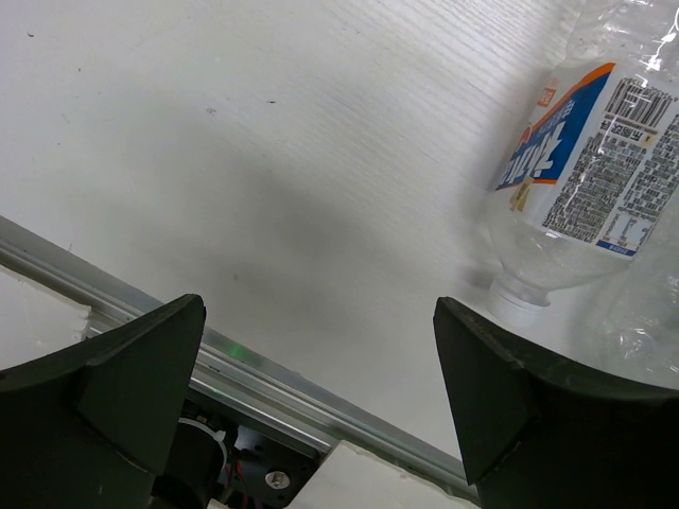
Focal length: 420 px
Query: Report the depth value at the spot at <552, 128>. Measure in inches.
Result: ~7.4 inches
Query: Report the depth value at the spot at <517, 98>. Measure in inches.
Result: ~8.7 inches
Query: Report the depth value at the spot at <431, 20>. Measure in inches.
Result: ~8.3 inches
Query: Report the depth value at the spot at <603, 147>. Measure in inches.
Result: ~6.8 inches
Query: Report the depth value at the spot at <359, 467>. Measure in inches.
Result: ~12.8 inches
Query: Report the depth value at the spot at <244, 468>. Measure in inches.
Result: ~13.2 inches
